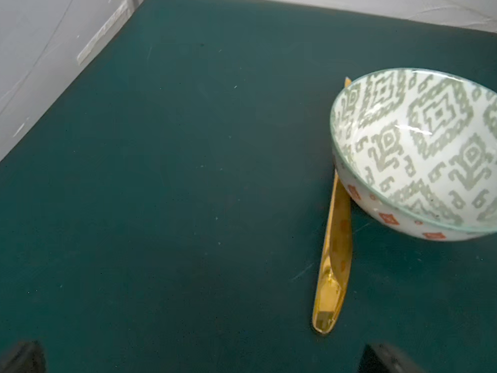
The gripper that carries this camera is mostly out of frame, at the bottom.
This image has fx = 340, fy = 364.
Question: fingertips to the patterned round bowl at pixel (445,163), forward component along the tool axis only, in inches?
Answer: 5.8 in.

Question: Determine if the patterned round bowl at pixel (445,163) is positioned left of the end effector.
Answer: No.

